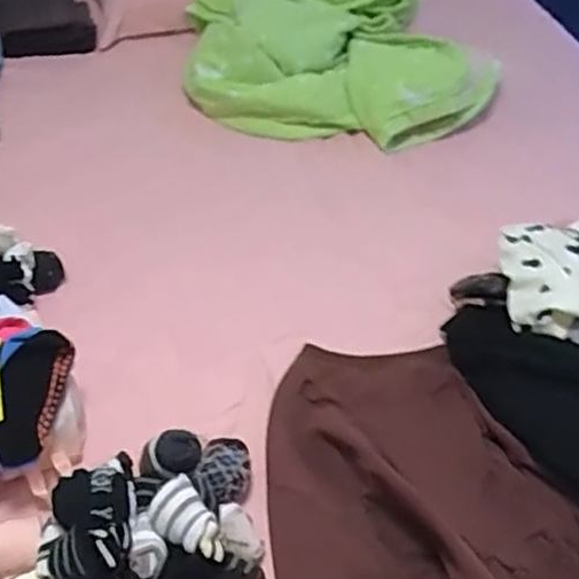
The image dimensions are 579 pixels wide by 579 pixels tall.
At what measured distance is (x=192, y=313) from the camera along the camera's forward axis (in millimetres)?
1078

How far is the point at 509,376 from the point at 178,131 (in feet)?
2.99

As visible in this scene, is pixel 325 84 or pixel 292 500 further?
pixel 325 84

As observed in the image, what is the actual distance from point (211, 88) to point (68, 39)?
45.7 cm

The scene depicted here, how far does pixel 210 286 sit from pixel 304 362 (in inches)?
8.15

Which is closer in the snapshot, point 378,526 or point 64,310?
point 378,526

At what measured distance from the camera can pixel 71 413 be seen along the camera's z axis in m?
0.89

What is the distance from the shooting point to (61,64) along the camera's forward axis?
5.533ft

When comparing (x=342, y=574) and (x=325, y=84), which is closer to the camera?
(x=342, y=574)

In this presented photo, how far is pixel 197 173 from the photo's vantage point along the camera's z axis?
1.55m

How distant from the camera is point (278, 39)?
1.41 metres

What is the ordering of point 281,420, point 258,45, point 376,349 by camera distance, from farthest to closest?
point 258,45, point 376,349, point 281,420

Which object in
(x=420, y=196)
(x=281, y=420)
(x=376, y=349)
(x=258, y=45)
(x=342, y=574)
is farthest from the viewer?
(x=258, y=45)

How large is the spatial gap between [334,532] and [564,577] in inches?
10.61

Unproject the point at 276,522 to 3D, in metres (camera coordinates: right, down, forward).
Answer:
(-0.016, 0.284, 0.864)

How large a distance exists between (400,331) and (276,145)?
57.5 cm

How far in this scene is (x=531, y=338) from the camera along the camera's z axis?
0.96 metres

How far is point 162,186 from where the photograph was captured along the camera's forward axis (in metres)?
1.56

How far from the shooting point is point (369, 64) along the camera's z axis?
55.90 inches

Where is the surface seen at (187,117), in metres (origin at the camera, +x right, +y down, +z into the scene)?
(-0.226, -0.381, 1.505)

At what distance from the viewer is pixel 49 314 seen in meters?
1.05

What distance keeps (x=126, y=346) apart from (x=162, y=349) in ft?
0.18

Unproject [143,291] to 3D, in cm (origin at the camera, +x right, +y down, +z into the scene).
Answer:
(-23.4, 0.4, 110.4)
